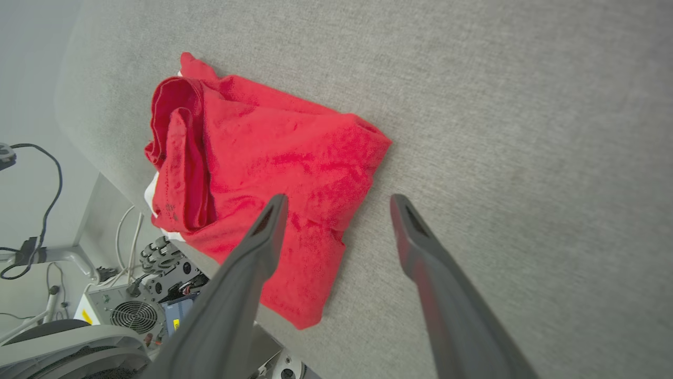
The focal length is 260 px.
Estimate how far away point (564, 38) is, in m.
0.137
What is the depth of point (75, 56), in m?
0.403
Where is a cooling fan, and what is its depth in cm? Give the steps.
Pixel: (126, 315)
Opposite edges: (114, 308), (156, 323)
Size in the image = sqrt((156 - 114)^2 + (323 - 308)^2) = 45 px
Real size ≈ 12.2 cm
Depth = focal length * real size / size in the image = 260 * 12.2 / 45 = 70.5 cm
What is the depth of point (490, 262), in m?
0.145
